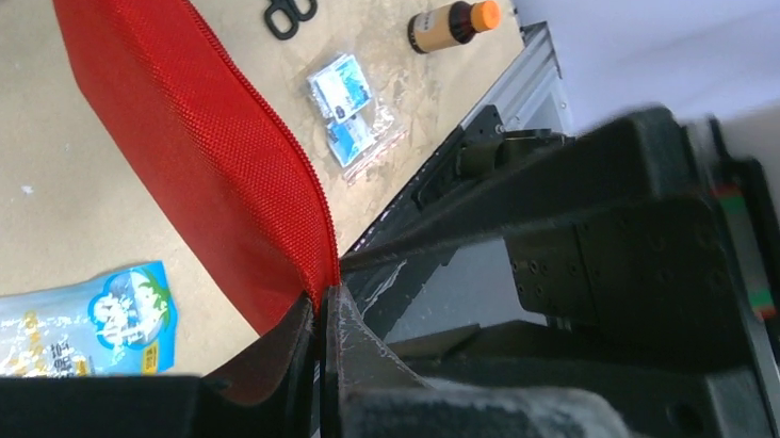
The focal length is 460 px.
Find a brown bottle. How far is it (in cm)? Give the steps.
Pixel: (443, 28)
Edges: (408, 38), (499, 11)
Apparent size = sqrt((499 - 408)^2 + (38 - 11)^2) = 95 px
Real size ≈ 10.3 cm
Distance from the camera = focal length * real size / apparent size = 460 * 10.3 / 95 = 49.9 cm
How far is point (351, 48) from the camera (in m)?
0.476
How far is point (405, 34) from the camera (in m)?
0.526
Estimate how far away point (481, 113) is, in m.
0.623
